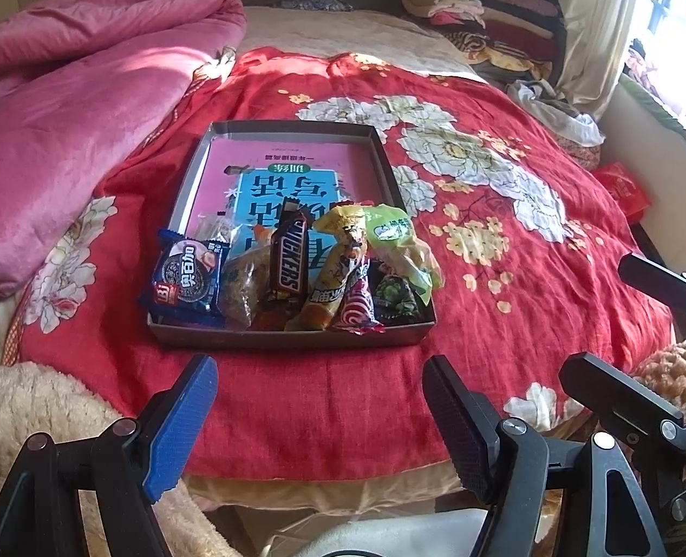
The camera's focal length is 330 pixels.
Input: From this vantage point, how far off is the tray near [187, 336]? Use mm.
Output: 227
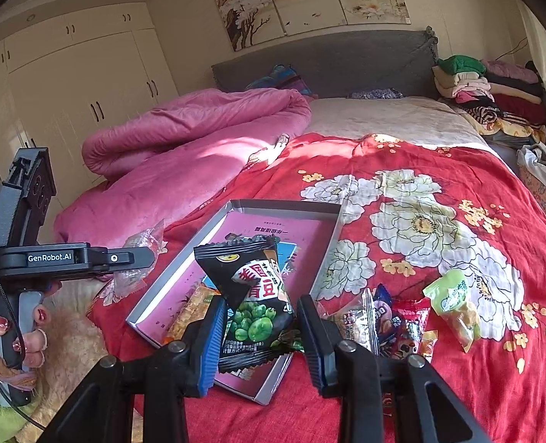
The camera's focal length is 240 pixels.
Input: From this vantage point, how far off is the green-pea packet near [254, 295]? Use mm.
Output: 98
